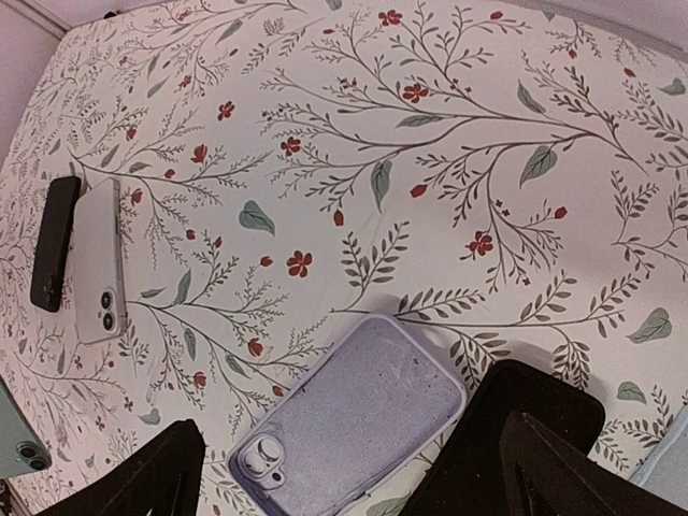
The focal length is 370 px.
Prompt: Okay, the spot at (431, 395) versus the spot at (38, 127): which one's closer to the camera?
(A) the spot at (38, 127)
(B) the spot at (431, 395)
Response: B

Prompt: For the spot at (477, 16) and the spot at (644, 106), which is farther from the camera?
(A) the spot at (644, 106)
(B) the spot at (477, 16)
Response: B

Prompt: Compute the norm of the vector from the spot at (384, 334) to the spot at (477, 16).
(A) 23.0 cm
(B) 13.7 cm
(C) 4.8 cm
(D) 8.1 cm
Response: A

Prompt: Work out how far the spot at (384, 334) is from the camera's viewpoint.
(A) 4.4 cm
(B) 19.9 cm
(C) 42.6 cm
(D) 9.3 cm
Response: B

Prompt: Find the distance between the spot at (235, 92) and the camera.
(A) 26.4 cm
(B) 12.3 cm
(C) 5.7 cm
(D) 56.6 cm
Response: A

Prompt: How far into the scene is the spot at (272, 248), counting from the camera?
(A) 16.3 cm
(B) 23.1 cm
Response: B

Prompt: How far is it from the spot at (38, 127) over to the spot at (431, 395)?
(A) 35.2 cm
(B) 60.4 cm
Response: B

